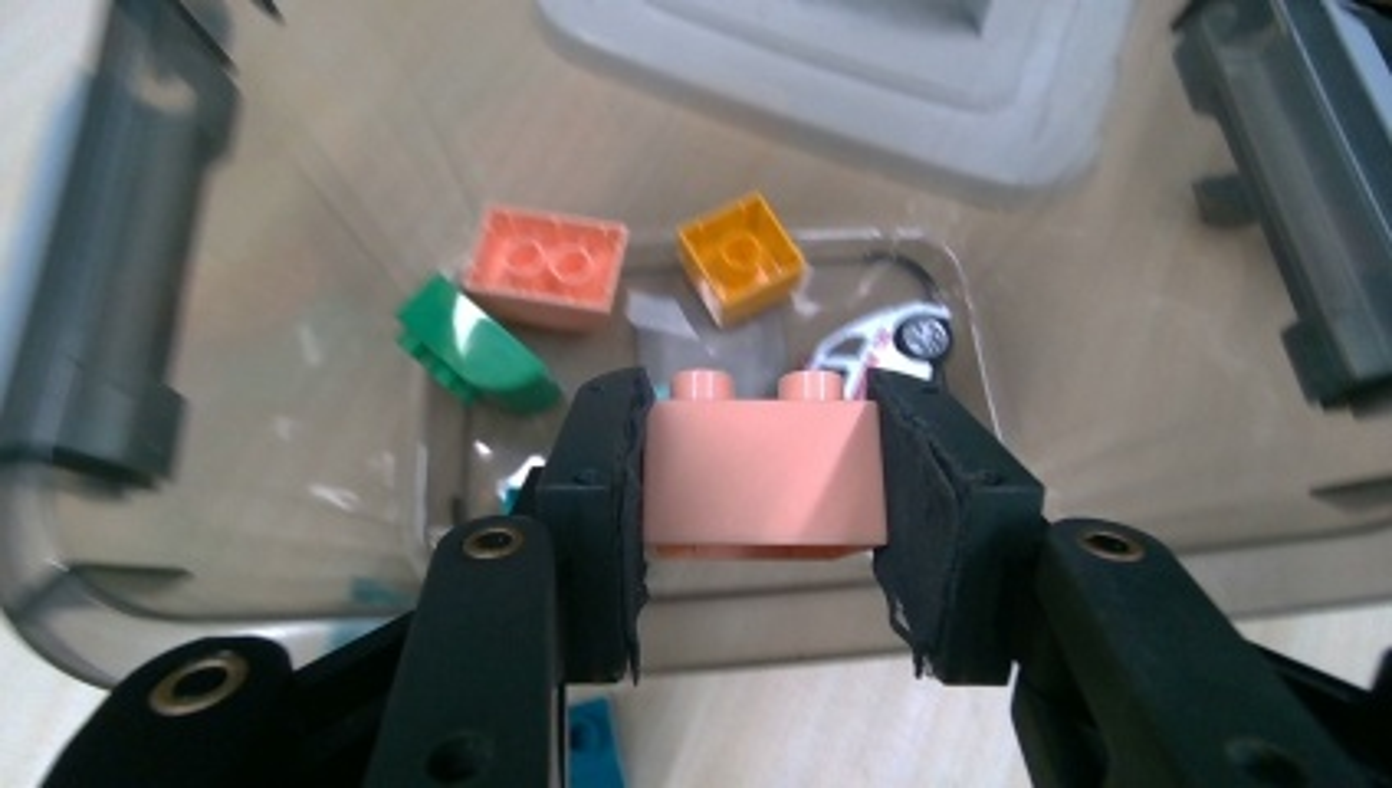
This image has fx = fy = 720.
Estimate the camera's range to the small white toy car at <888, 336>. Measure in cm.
That's 21.0 centimetres.
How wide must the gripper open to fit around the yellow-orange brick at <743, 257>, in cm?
Probably around 3.5 centimetres.
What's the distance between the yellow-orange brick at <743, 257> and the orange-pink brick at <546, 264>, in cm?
Close to 6.6 centimetres.
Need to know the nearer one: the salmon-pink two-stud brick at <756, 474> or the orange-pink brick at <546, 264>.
It's the salmon-pink two-stud brick.
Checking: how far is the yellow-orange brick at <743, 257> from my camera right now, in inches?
That's 9.6 inches.
